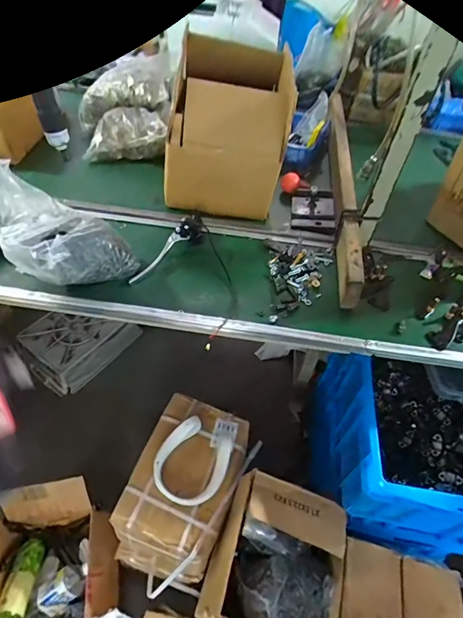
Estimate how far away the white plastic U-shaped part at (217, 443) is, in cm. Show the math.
Edges: (198, 416), (172, 503)
True span ≈ 21.8 cm
Span in the image = √((198 − 172)² + (503 − 416)²) = 91 px
Focal length ≈ 380 px
Distance = focal length × true span ÷ span in the image = 380 × 21.8 ÷ 91 = 91.0 cm
